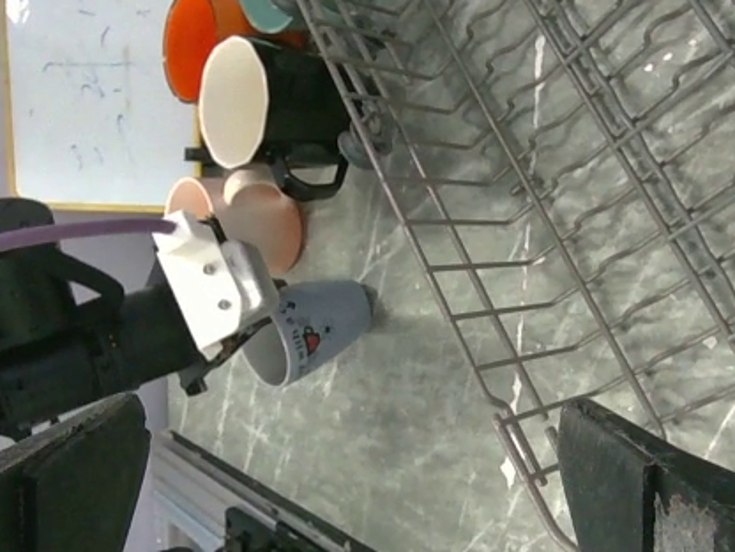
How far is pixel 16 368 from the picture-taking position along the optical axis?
0.368 metres

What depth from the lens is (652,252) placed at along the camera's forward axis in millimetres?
371

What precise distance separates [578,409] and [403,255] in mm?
380

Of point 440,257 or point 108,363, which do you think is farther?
point 440,257

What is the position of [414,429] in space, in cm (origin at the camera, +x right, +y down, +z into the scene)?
(3.5, 11.5, 51.7)

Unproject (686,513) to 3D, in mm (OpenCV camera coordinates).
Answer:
(43, 32, 90)

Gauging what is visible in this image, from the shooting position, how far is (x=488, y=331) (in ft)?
1.504

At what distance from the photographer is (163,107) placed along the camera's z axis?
2.247 ft

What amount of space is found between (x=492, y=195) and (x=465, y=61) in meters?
0.090

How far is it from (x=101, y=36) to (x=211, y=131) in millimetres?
279

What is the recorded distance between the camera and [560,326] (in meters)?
0.416

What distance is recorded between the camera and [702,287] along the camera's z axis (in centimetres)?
34.9

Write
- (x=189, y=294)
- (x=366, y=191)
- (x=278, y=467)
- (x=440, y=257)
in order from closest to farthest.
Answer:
(x=189, y=294) < (x=440, y=257) < (x=366, y=191) < (x=278, y=467)

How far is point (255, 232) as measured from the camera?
569 millimetres

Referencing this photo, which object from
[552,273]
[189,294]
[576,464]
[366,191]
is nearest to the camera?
[576,464]

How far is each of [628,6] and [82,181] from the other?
1.786ft

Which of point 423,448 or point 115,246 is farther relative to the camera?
point 115,246

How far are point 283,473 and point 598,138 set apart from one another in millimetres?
427

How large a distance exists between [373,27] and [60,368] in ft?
1.008

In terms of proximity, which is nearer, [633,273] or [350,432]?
[633,273]

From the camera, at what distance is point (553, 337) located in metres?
0.421

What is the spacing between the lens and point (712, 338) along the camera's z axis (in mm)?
349

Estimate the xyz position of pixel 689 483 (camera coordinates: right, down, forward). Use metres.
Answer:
(0.044, 0.028, 0.092)
